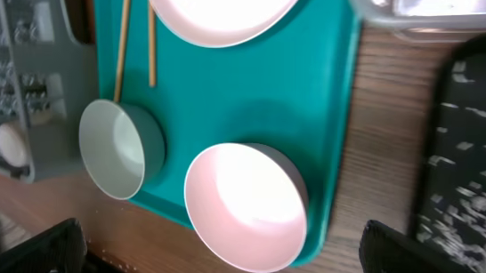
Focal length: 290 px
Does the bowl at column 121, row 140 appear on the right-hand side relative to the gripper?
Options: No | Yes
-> No
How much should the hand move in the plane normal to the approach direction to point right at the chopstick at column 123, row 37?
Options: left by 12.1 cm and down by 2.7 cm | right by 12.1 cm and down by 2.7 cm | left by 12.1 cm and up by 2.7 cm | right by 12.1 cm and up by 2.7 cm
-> left by 12.1 cm and up by 2.7 cm
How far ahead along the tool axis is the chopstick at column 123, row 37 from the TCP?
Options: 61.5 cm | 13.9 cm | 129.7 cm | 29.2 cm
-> 29.2 cm
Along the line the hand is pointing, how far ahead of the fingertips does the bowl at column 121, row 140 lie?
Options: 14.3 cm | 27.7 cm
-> 27.7 cm
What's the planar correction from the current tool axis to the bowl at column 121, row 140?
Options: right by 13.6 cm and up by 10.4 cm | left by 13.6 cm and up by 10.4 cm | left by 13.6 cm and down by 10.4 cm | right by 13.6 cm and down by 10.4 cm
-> left by 13.6 cm and down by 10.4 cm
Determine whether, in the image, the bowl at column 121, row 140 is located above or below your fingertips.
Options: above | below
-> above
